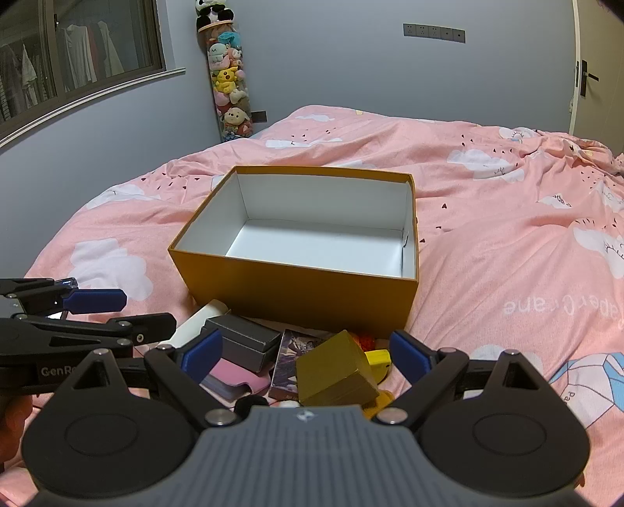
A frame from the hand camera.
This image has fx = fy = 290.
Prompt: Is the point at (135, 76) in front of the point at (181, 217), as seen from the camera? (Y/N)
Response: N.

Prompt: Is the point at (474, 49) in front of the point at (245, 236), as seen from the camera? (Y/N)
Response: N.

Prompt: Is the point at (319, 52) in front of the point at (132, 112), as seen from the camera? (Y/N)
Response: N.

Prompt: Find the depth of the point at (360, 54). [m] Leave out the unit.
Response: 1.59

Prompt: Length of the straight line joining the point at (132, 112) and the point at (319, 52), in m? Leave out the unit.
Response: 1.30

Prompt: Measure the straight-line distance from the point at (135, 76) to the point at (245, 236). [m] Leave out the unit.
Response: 1.66

